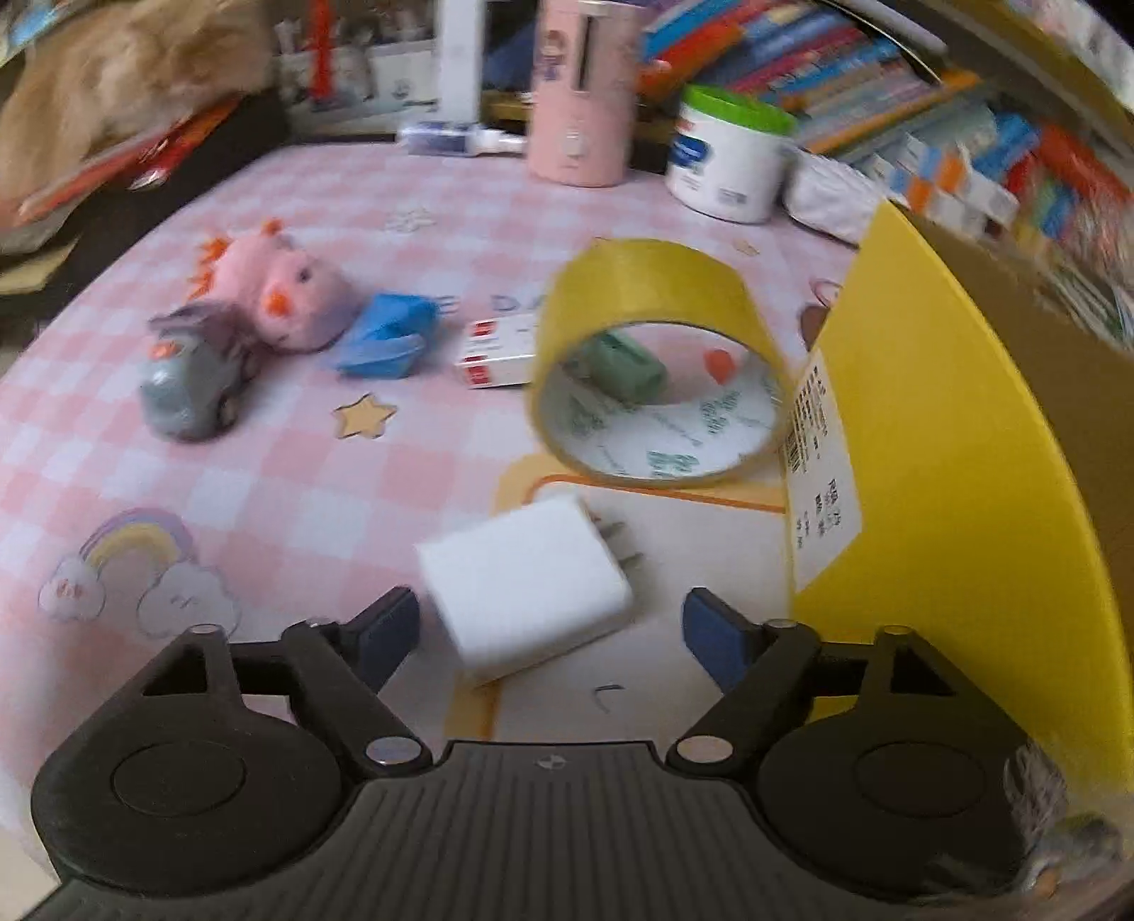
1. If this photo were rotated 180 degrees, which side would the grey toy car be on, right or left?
right
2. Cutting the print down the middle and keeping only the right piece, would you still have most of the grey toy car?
no
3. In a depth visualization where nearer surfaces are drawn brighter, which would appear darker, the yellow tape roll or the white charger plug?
the yellow tape roll
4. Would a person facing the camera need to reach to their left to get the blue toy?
no
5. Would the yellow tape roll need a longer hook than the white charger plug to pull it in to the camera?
yes
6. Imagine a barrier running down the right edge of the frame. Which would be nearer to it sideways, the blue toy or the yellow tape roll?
the yellow tape roll
